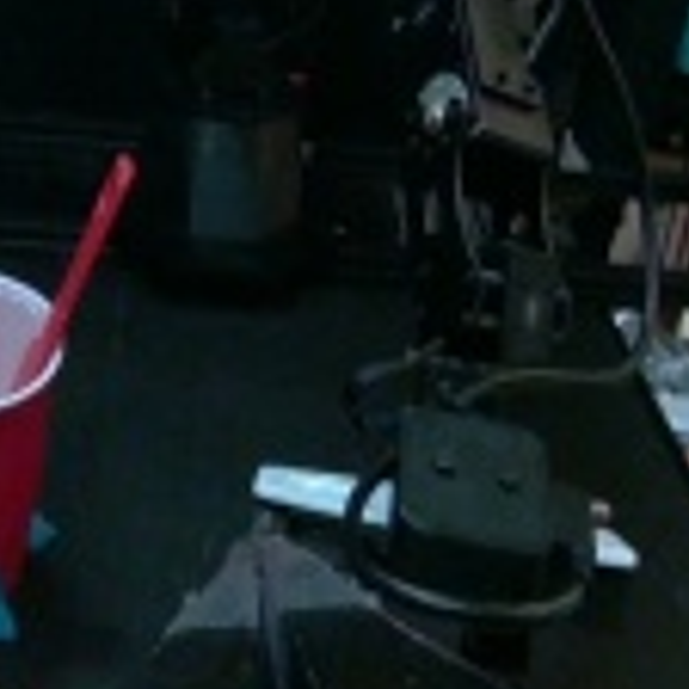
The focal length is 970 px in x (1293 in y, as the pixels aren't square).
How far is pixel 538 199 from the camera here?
495 mm

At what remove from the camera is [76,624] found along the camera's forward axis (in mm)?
508

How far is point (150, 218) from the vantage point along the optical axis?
0.763 meters

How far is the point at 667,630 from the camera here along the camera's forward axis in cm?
56.5

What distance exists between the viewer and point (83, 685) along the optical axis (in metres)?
0.480

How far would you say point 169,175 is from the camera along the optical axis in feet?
2.450

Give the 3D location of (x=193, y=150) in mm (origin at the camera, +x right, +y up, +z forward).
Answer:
(-116, 110, 735)

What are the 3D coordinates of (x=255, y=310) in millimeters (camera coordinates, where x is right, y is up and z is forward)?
(-71, 19, 757)

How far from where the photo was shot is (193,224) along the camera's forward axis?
0.747 meters

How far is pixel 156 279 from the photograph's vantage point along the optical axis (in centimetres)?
76.3

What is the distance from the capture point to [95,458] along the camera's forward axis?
608mm
